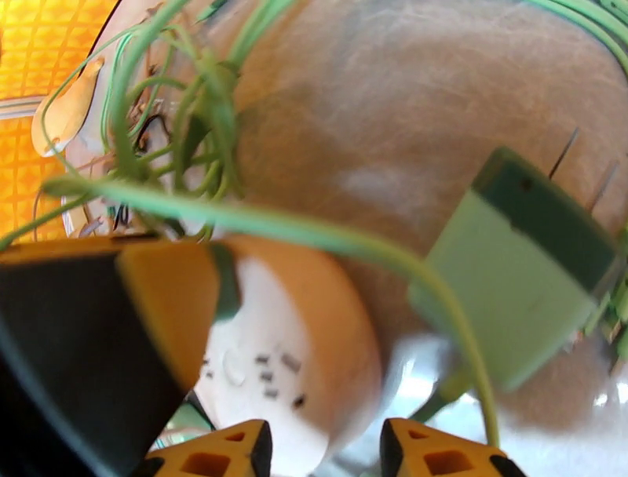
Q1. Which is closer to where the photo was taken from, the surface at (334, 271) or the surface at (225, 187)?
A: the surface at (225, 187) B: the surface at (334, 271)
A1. B

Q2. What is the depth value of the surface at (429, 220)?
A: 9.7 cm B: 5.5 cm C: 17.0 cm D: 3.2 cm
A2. A

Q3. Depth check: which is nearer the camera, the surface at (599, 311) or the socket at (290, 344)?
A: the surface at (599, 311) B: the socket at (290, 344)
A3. A

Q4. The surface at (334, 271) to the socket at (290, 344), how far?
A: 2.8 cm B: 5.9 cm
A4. A

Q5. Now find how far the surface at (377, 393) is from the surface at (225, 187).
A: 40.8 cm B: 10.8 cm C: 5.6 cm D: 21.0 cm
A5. B

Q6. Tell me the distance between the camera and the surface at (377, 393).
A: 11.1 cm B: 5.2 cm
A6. A

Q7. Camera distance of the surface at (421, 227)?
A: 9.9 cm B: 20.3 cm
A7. A

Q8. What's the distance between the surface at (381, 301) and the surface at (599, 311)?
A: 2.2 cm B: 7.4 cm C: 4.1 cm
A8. B

